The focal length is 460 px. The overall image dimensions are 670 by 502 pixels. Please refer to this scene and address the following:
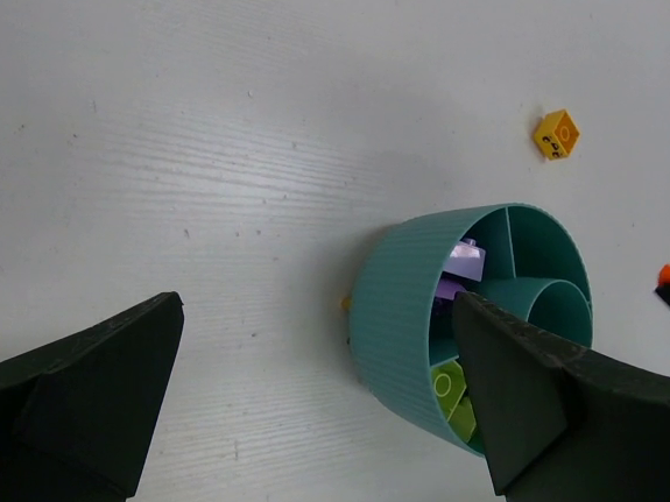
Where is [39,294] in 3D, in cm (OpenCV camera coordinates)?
(-14.5, 2.1, 22.0)

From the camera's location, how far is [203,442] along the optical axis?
0.856 feet

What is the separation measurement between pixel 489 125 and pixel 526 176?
0.062 meters

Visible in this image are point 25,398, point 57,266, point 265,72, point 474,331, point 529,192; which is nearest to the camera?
point 25,398

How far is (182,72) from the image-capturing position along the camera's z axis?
0.258 metres

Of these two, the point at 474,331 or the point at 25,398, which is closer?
the point at 25,398

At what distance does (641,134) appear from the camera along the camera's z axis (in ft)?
1.741

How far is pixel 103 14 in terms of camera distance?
237 mm

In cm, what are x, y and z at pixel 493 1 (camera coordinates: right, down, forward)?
(13.9, -21.9, 39.8)

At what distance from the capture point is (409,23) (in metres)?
0.347

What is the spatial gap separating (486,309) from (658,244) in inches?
21.82

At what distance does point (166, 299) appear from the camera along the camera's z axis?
13.9 centimetres

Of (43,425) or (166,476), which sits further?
(166,476)

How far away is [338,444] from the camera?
1.012 ft

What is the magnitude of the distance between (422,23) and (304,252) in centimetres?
20.6

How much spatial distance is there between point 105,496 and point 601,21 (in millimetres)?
599

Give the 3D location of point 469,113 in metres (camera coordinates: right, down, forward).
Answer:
(0.111, -0.114, 0.379)

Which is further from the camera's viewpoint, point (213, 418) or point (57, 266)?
point (213, 418)

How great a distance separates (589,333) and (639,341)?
33.8cm

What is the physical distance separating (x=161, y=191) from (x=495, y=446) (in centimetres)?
21.0

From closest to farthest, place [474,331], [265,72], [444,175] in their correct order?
[474,331], [265,72], [444,175]

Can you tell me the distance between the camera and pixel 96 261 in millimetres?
234

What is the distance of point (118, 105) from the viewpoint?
240 mm
